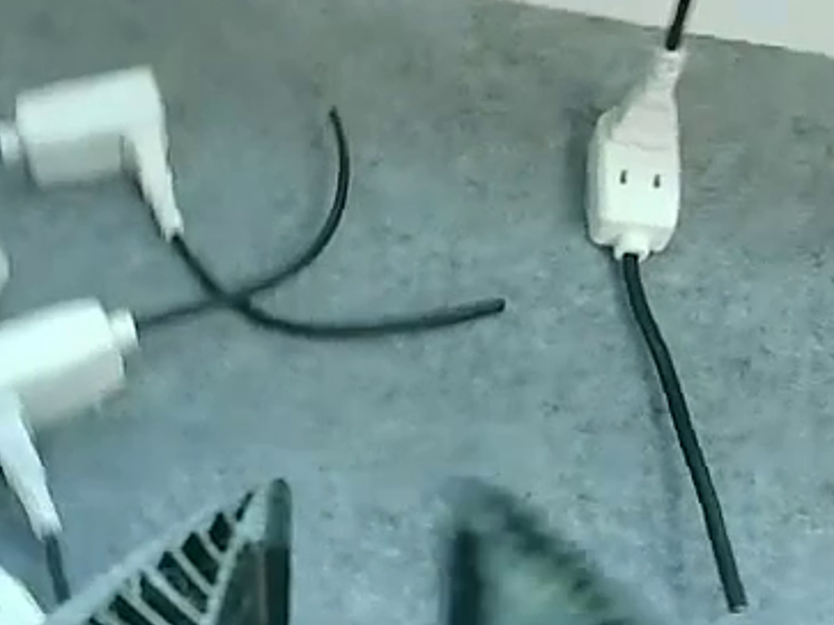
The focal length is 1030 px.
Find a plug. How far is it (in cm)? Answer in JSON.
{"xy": [635, 141], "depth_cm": 38.8}
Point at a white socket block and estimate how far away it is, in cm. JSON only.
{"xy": [53, 359], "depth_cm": 30.7}
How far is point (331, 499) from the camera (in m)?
0.314
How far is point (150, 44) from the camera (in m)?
0.422
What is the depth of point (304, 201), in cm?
38.1
